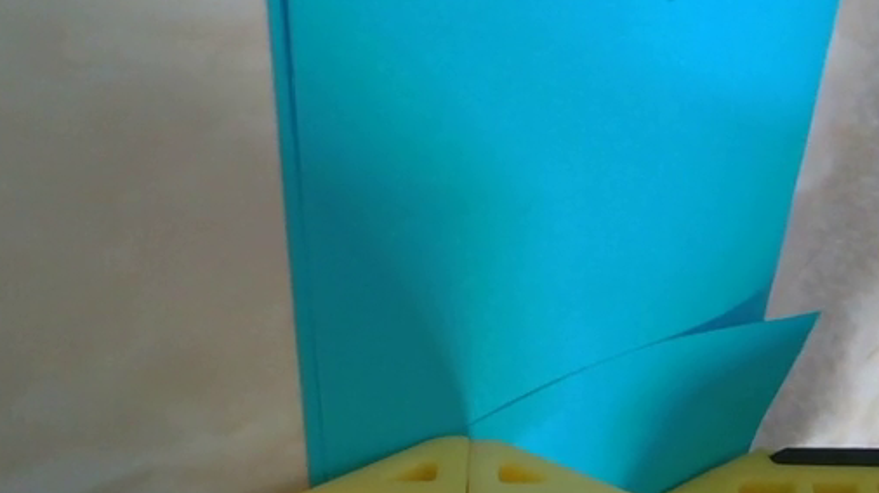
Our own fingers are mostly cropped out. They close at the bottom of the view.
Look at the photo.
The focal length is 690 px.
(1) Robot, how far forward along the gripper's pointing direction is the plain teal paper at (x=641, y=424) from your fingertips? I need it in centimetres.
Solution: 2.6
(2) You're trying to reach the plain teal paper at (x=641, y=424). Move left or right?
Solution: right
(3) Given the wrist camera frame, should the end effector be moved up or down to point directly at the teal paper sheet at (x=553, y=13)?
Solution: up
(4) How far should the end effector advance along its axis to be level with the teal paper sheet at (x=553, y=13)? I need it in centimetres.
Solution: 1.6
